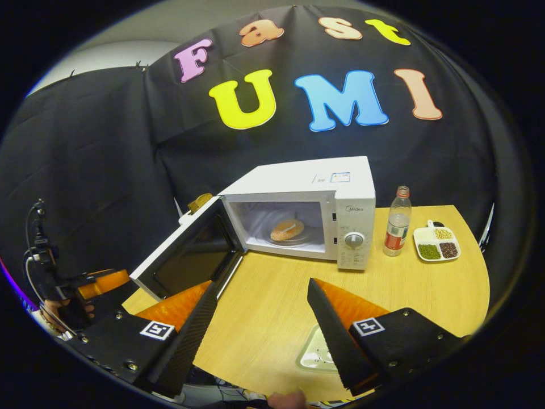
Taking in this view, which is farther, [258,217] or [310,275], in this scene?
[258,217]

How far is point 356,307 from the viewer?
8.9 cm

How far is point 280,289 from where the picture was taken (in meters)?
0.412

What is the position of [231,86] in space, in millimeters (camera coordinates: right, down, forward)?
(-173, -616, 652)

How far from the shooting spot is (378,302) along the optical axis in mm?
298

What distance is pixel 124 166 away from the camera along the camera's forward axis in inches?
28.24

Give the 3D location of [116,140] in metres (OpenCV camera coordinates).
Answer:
(-0.841, -0.410, 0.652)

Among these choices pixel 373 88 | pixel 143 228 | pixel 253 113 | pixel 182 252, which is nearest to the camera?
pixel 182 252

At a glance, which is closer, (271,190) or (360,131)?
(271,190)

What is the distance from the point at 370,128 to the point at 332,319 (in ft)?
2.392

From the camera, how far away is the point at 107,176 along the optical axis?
69.5cm

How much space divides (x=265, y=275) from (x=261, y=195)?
0.824 ft

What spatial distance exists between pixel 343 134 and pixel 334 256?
1.708ft

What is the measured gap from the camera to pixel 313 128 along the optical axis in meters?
0.668

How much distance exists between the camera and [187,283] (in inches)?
12.95

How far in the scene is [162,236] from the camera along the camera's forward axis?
91.2 cm

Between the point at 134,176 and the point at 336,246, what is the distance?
1.002 m

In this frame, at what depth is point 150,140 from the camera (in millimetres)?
749

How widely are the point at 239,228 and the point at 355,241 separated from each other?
0.339 meters

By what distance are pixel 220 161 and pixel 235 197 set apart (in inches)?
17.59

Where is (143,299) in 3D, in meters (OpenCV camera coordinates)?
(-0.467, 0.396, 0.450)

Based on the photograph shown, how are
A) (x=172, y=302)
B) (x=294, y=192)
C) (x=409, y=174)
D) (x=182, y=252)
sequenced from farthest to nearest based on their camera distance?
(x=409, y=174), (x=294, y=192), (x=182, y=252), (x=172, y=302)

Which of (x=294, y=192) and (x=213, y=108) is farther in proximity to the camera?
(x=213, y=108)
